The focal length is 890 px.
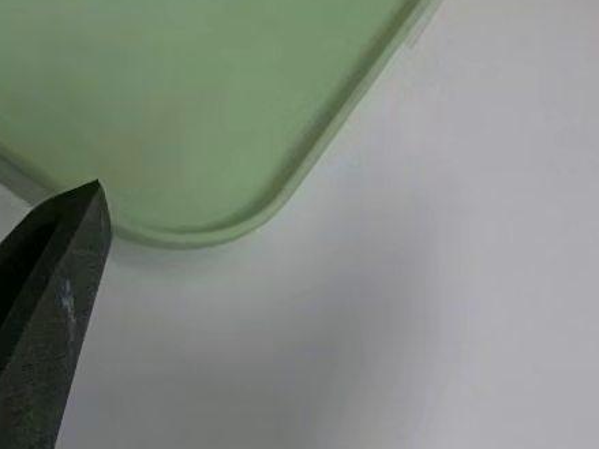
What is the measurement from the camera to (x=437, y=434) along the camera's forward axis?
0.237m

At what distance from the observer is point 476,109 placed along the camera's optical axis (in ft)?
0.917

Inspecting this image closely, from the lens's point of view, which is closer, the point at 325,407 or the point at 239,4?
the point at 325,407

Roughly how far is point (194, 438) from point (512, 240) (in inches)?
4.41

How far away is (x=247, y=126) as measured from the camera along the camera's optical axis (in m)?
0.254

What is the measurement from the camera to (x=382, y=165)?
263 mm

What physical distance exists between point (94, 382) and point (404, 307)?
86 mm

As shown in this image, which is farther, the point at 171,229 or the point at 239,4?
the point at 239,4

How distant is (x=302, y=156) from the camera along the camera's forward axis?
256mm

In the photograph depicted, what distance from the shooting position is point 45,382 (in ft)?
0.321

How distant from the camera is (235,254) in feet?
0.792

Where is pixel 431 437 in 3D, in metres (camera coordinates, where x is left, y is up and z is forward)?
(-0.036, -0.058, 0.237)

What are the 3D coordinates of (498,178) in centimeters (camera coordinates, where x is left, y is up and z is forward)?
(-6.2, 1.4, 27.3)

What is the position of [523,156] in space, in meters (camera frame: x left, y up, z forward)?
(-0.072, 0.022, 0.278)

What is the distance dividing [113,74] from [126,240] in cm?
4.8

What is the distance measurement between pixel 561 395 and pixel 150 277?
0.121 m

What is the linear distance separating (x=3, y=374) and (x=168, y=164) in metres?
0.163

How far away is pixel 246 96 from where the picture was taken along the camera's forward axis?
25.8cm

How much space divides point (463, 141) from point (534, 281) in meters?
0.049

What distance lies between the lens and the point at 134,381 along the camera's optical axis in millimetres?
222
